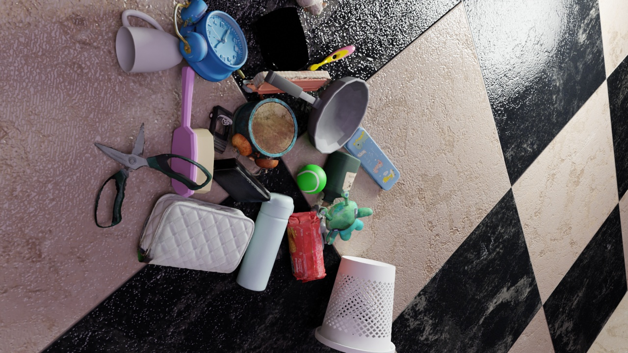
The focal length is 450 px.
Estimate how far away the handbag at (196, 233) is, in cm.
86.1
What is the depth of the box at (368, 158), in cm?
110.8
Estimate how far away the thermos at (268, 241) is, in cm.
95.6
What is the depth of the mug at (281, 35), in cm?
86.2
